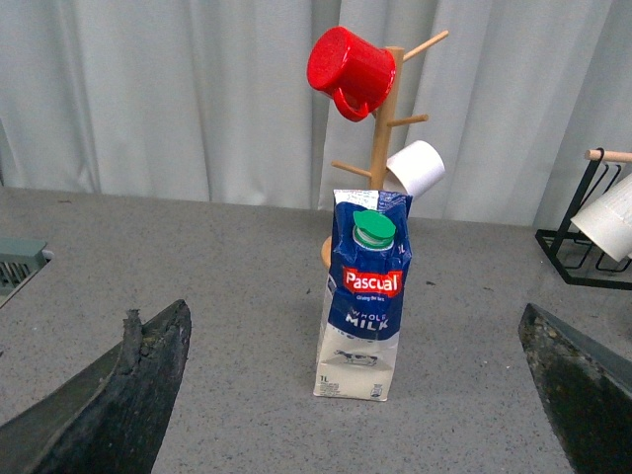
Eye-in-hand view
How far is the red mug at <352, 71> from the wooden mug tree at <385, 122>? 93 mm.
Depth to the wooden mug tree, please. 472 mm.
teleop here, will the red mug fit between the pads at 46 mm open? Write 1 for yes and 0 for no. 0
